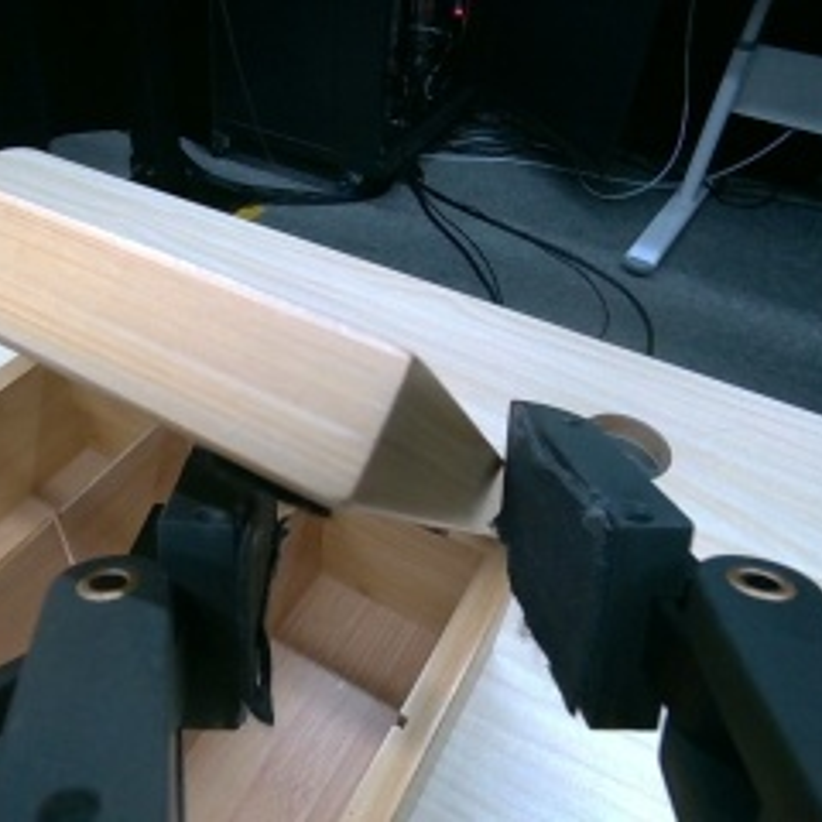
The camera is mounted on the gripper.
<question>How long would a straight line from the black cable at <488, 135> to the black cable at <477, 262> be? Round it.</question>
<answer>approximately 26 in</answer>
